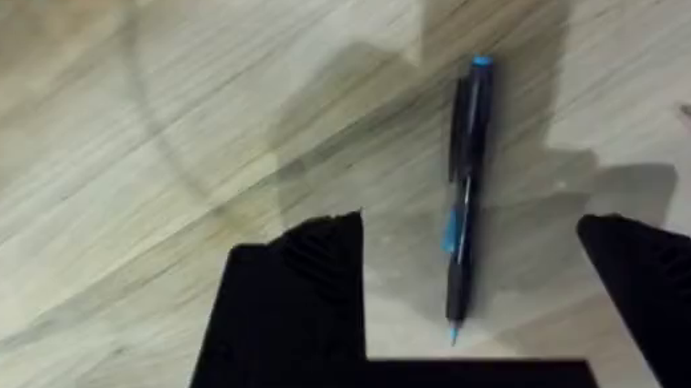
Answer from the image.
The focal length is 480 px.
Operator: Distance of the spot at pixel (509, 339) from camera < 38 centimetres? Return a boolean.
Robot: true
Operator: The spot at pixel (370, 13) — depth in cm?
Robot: 20.2
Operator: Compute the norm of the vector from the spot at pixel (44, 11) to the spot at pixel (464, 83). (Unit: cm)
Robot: 18.9
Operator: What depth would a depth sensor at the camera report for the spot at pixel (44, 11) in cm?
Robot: 22.1
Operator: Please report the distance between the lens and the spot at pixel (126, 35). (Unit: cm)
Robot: 22.0
